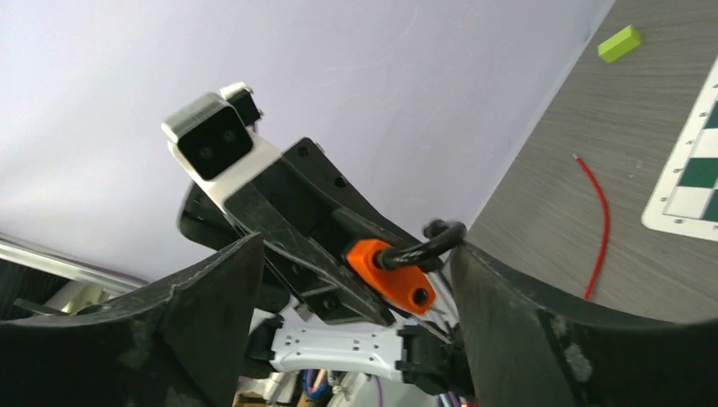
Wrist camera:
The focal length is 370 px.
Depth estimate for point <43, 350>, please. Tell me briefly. The depth is 4.9 centimetres.
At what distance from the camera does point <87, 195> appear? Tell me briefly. Somewhere near 68.4 centimetres.
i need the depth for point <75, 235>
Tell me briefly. Point <75, 235> sits about 70.6 centimetres away.
